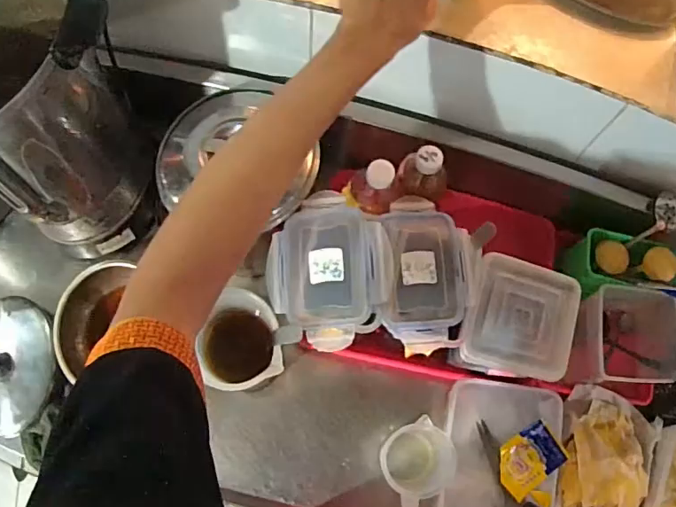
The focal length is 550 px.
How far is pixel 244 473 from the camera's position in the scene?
2.385ft

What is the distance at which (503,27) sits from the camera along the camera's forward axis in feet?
1.967

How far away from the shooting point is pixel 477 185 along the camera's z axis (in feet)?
2.590

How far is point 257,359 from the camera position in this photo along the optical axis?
64.7 cm

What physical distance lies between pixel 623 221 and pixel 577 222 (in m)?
0.072

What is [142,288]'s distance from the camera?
0.358 meters

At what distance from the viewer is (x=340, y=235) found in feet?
2.108

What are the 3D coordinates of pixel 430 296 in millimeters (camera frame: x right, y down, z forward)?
(109, 50, 633)

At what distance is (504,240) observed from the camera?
2.547ft

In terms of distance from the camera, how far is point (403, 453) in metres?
0.718

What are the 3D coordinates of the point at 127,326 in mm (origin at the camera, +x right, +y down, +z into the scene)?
(-133, 42, 322)

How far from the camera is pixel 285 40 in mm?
692

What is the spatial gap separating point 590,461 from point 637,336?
0.691 ft

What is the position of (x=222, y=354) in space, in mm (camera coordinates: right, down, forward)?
(-147, 121, 664)
